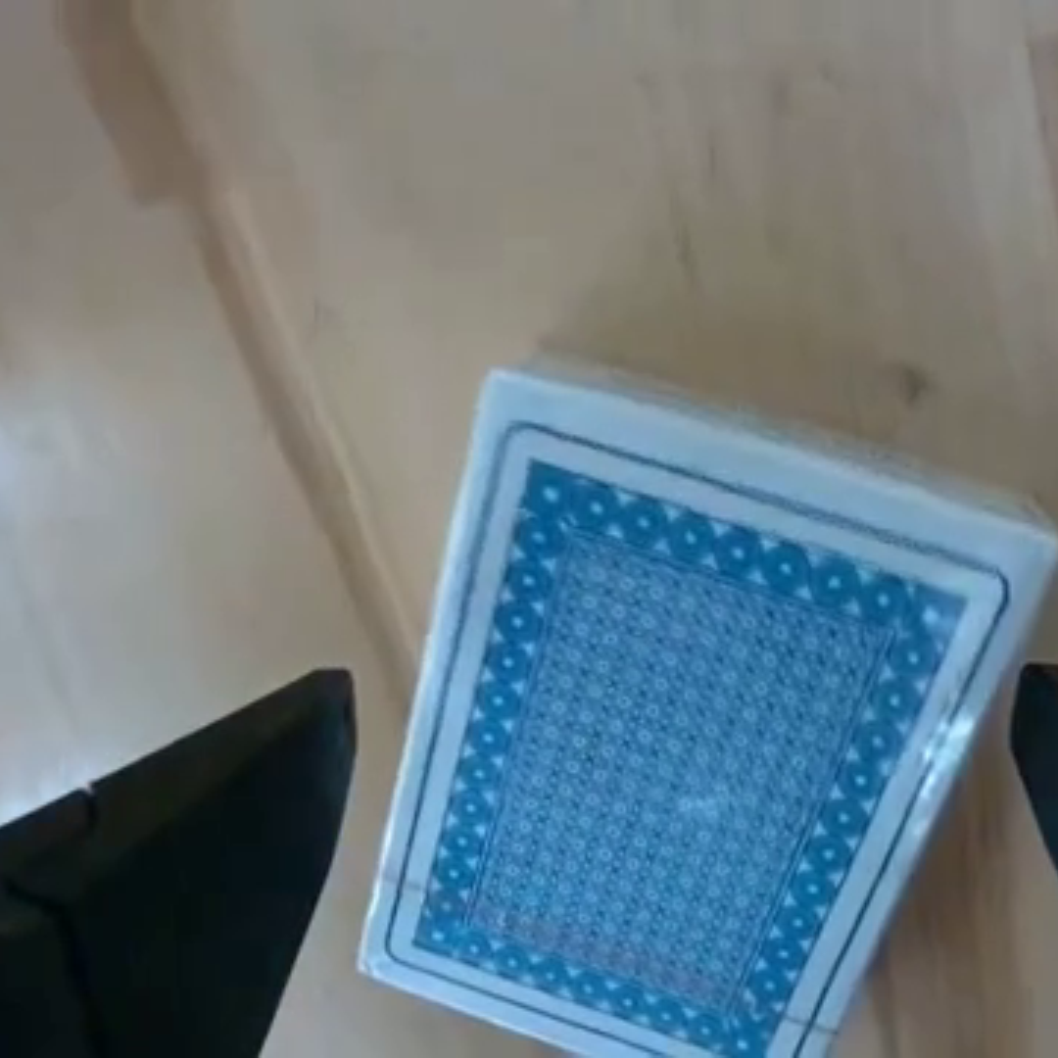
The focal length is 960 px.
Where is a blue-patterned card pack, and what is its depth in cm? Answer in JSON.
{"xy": [736, 601], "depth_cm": 10.3}
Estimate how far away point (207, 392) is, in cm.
13.4
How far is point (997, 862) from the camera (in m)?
0.13
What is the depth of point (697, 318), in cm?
11.8
